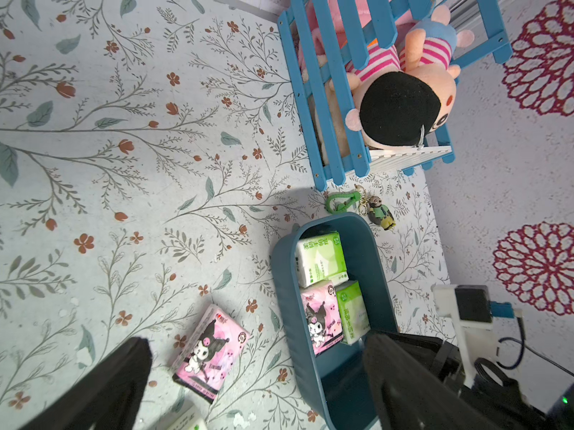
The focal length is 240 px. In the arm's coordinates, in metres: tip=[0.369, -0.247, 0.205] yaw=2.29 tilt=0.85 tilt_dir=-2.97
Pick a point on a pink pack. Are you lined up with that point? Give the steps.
Pink pack: pixel (203, 364)
Where the gripper would land if lowered straight down: (169, 299)
Error right in the picture ≈ 0.032 m
Error up in the picture ≈ -0.060 m
Picture right, in the arm's axes = (cos(yaw), sin(yaw)) = (cos(2.29), sin(2.29)) = (-0.659, 0.752)
Picture up, in the arm's axes = (-sin(yaw), cos(yaw)) = (-0.752, -0.659)
Move = error right × picture right + error up × picture up = 0.032 × (-0.659, 0.752) + (-0.060) × (-0.752, -0.659) = (0.024, 0.064) m
Goal = tip + move = (0.369, -0.247) + (0.024, 0.064) = (0.393, -0.183) m
Distance to move = √(0.024² + 0.064²) = 0.068 m
Lined up (within 0.02 m)? 0.068 ≥ 0.02, so no
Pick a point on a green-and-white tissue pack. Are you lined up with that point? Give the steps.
Green-and-white tissue pack: pixel (320, 262)
Where the gripper would land if lowered straight down: (169, 299)
Error right in the picture ≈ 0.170 m
Error up in the picture ≈ 0.039 m
Picture right, in the arm's axes = (cos(yaw), sin(yaw)) = (cos(2.29), sin(2.29)) = (-0.659, 0.752)
Picture up, in the arm's axes = (-sin(yaw), cos(yaw)) = (-0.752, -0.659)
Move = error right × picture right + error up × picture up = 0.170 × (-0.659, 0.752) + 0.039 × (-0.752, -0.659) = (-0.141, 0.102) m
Goal = tip + move = (0.369, -0.247) + (-0.141, 0.102) = (0.228, -0.145) m
Distance to move = √((-0.141)² + 0.102²) = 0.174 m
Lined up (within 0.02 m)? 0.174 ≥ 0.02, so no
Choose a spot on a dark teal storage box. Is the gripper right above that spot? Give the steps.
Dark teal storage box: pixel (329, 375)
Where the gripper would land if lowered straight down: (169, 299)
Error right in the picture ≈ 0.234 m
Error up in the picture ≈ -0.113 m
Picture right, in the arm's axes = (cos(yaw), sin(yaw)) = (cos(2.29), sin(2.29)) = (-0.659, 0.752)
Picture up, in the arm's axes = (-sin(yaw), cos(yaw)) = (-0.752, -0.659)
Move = error right × picture right + error up × picture up = 0.234 × (-0.659, 0.752) + (-0.113) × (-0.752, -0.659) = (-0.069, 0.250) m
Goal = tip + move = (0.369, -0.247) + (-0.069, 0.250) = (0.300, 0.003) m
Distance to move = √((-0.069)² + 0.250²) = 0.259 m
Lined up (within 0.02 m)? 0.259 ≥ 0.02, so no
